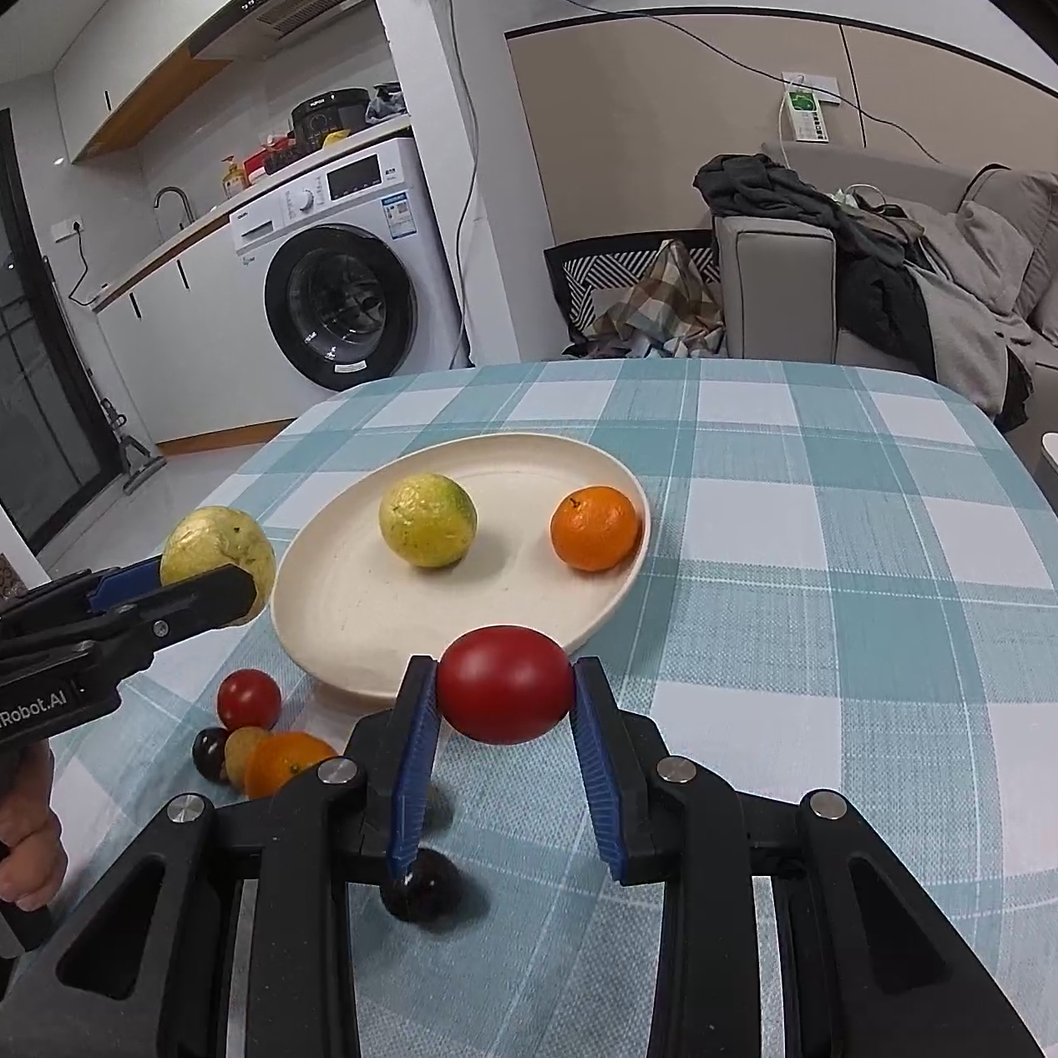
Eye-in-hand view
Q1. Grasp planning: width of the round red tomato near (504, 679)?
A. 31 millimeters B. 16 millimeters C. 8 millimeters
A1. A

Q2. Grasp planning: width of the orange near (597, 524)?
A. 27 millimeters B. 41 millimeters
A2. B

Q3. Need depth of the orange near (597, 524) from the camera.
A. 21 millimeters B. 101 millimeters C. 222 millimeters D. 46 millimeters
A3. C

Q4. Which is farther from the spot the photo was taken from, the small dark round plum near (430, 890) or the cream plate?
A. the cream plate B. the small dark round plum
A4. A

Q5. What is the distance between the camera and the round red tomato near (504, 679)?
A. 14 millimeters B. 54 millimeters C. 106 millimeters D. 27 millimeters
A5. C

